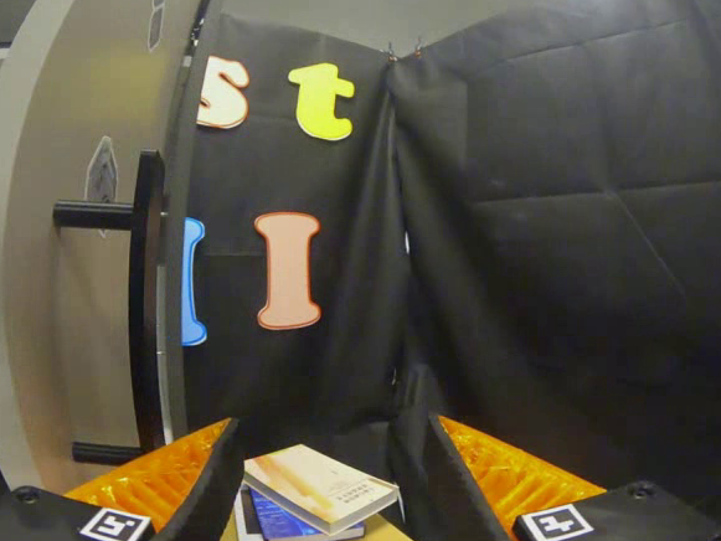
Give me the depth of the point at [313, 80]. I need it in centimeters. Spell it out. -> one hundred centimetres
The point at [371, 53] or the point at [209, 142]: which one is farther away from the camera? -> the point at [371, 53]
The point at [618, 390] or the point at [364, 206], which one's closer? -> the point at [618, 390]
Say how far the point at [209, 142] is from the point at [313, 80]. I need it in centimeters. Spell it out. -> thirty-nine centimetres
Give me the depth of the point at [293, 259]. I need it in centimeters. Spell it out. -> ninety-five centimetres
